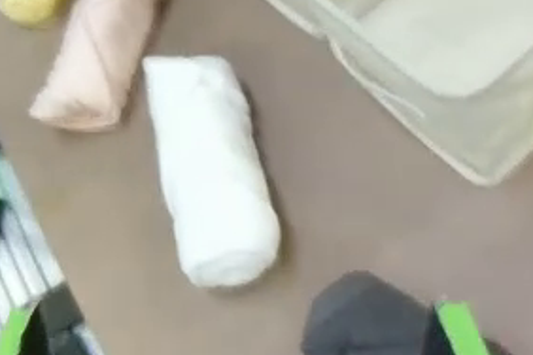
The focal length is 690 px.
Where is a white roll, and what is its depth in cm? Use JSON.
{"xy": [210, 170], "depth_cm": 55.5}
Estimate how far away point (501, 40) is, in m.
0.567
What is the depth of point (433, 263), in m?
0.517
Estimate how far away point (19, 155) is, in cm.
76.5
